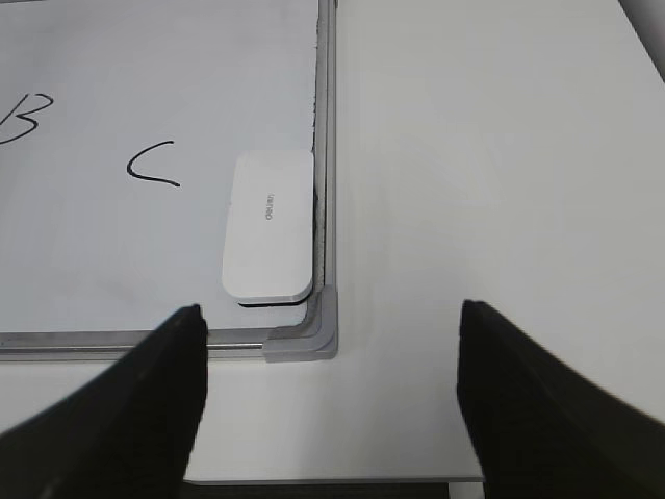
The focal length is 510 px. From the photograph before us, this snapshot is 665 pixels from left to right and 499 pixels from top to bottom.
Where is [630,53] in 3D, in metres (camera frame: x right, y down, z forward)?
(0.291, -0.192, 0.496)

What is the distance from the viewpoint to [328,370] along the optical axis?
347mm

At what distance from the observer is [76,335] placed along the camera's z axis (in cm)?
36.1

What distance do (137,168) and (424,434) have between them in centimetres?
31.5

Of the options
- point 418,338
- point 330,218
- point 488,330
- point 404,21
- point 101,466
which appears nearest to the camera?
point 101,466

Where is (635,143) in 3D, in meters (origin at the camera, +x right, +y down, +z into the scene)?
(0.257, -0.090, 0.433)

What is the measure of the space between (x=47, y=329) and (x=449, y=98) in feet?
1.267

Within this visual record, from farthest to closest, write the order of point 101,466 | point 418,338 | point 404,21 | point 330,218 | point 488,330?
point 404,21
point 330,218
point 418,338
point 488,330
point 101,466

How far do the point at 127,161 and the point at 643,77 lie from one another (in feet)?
1.574

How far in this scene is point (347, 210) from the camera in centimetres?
41.7

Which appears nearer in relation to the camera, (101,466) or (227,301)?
(101,466)

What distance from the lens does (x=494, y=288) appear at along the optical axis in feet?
1.216

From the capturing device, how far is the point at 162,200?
422 millimetres

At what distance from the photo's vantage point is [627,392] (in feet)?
1.065

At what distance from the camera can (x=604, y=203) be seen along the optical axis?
15.82 inches

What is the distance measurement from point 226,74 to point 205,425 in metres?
0.333

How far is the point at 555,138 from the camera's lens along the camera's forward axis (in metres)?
0.442

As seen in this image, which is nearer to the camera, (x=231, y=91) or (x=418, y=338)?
(x=418, y=338)

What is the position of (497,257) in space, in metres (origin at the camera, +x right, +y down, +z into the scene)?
(0.124, 0.006, 0.383)

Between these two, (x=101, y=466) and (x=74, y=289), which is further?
(x=74, y=289)

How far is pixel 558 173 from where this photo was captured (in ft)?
1.384

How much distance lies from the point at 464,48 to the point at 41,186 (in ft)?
1.377

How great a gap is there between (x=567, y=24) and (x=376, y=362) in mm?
417
